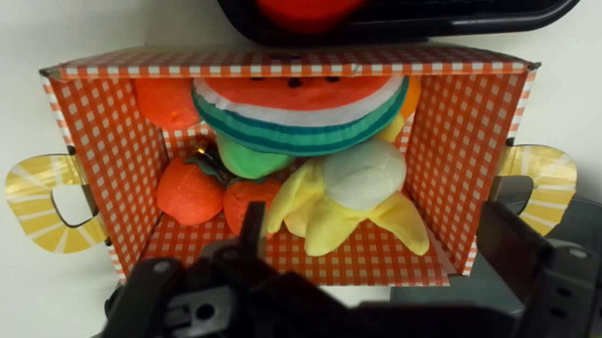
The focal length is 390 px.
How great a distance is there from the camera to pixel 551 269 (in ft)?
0.34

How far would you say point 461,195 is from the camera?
0.29 meters

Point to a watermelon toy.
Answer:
(308,115)

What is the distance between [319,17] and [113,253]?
0.22 metres

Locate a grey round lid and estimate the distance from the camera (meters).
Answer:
(597, 227), 0.405 meters

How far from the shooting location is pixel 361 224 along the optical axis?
33.8 cm

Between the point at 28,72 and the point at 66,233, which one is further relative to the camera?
the point at 28,72

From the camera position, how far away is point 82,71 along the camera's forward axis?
7.98 inches

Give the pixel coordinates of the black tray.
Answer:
(465,24)

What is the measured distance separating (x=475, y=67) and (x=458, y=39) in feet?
0.37

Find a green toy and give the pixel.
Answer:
(252, 157)

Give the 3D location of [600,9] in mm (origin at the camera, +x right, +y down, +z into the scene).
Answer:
(223, -119, 297)

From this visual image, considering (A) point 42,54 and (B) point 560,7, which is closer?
(B) point 560,7

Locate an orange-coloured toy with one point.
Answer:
[411,95]

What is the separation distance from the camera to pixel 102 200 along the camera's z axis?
258 mm

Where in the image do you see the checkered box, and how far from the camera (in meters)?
[111,163], 0.263 meters

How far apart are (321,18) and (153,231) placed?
223 millimetres

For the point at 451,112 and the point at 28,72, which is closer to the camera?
the point at 451,112

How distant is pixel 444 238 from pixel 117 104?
264mm

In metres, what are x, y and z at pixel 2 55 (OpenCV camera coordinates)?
(-0.232, -0.088, 0.301)

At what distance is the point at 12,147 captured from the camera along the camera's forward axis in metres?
0.35

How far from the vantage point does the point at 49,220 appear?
0.25 meters

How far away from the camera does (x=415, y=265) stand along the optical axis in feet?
1.03
